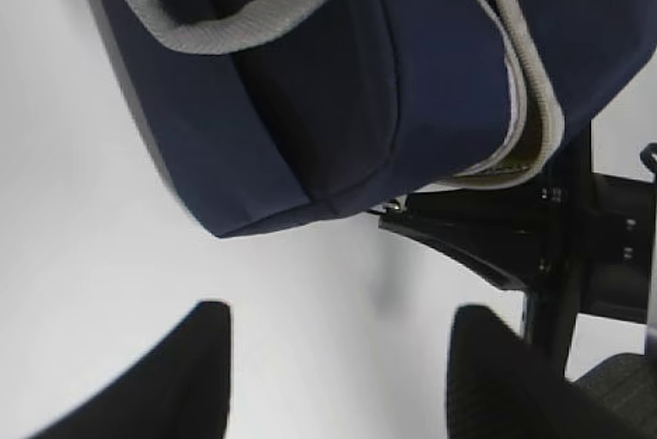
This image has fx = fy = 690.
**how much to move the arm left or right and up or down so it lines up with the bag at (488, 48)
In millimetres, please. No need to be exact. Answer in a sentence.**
In the plane perpendicular to the gripper's axis, the tool must move to align with the bag by 42 millimetres to the right and 38 millimetres up.

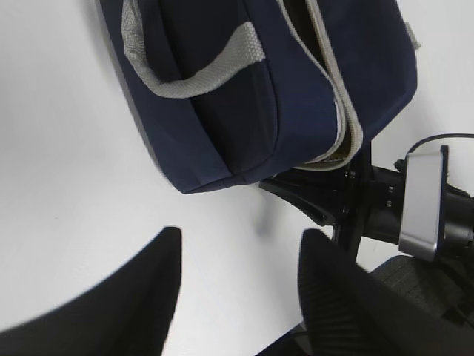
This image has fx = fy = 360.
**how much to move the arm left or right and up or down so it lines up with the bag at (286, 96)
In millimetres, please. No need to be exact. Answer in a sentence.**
In the plane perpendicular to the gripper's axis, the tool must move to align with the bag at (286, 96) by 24 millimetres to the right and 37 millimetres up.

